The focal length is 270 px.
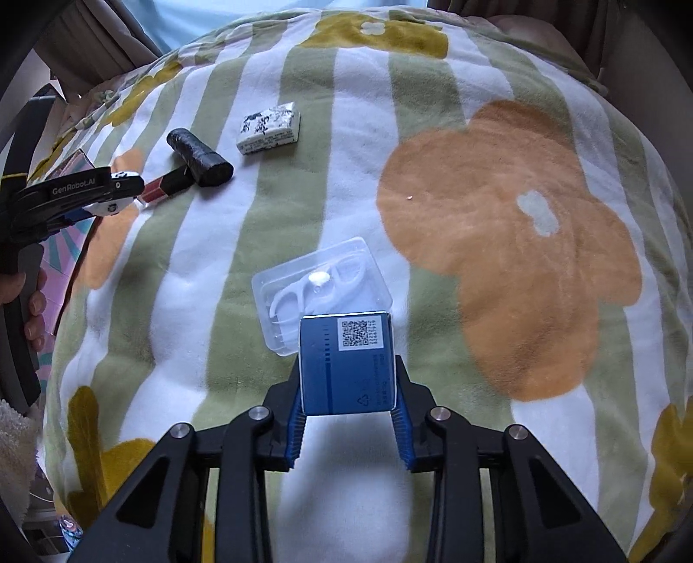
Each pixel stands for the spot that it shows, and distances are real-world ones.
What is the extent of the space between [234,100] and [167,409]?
35.8cm

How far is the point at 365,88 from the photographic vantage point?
0.225m

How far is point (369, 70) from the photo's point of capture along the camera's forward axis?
8.71 inches

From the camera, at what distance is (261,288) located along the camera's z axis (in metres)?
0.181

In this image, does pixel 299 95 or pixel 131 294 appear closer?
pixel 131 294

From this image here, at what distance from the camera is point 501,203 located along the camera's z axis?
0.177m

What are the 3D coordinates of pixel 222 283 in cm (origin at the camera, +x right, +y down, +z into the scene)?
(-9.4, -0.8, 18.7)

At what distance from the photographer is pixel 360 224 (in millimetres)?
194

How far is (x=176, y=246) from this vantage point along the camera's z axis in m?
0.204

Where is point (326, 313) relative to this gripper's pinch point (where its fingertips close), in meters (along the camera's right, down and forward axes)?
(-0.013, -0.024, 0.041)

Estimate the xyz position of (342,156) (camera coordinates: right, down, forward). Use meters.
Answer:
(-0.003, -0.124, 0.217)

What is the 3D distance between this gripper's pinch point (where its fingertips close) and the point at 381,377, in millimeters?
40

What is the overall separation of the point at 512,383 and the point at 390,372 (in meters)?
0.103

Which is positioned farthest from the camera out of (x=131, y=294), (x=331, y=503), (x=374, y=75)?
(x=374, y=75)

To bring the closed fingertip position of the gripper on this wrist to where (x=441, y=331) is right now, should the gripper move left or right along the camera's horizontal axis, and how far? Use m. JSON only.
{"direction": "right", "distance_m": 0.058}

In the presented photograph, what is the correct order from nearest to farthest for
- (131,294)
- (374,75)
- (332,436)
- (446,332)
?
(332,436) < (446,332) < (131,294) < (374,75)

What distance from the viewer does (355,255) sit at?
0.182 m

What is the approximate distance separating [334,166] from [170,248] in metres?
0.168

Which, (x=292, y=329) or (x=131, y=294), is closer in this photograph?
(x=292, y=329)

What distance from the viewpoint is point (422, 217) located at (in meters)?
0.189

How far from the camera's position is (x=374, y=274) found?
6.90 inches

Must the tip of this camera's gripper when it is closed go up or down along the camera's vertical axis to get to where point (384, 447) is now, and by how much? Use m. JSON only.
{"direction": "down", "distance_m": 0.046}

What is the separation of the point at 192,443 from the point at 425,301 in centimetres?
14.7

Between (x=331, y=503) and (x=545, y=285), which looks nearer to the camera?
(x=331, y=503)

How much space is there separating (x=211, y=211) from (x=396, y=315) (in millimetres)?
187

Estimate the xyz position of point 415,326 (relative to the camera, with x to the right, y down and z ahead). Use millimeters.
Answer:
(43, 20, 160)

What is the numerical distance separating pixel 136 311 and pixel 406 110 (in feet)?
1.064
